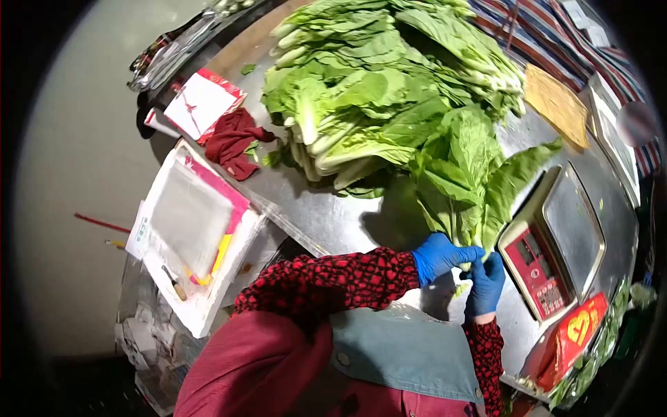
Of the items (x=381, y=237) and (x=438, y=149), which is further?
(x=381, y=237)

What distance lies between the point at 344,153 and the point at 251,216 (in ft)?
0.964

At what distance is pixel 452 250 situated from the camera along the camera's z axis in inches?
11.17

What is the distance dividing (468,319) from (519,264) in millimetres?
239

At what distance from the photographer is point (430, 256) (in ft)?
0.927

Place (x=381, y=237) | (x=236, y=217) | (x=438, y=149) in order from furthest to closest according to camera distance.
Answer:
(x=381, y=237) → (x=236, y=217) → (x=438, y=149)

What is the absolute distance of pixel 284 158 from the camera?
1.783 feet

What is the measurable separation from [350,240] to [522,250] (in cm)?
42.6

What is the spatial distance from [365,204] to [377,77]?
0.280 meters

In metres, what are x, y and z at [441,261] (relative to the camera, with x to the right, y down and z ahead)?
(0.141, 0.057, 0.278)

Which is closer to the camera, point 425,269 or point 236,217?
point 425,269

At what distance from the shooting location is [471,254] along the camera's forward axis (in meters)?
0.277

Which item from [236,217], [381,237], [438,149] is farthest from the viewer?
[381,237]

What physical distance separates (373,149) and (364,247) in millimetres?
221

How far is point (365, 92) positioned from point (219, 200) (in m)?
0.468

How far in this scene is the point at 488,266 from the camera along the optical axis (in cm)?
28.7

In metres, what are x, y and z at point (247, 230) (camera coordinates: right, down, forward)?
(-0.238, 0.024, 0.504)

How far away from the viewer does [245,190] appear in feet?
1.802

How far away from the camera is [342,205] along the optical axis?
19.89 inches

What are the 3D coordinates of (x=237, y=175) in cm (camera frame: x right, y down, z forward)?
(-30.7, -13.3, 56.5)

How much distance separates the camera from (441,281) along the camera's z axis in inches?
17.80

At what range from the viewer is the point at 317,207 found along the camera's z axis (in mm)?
516
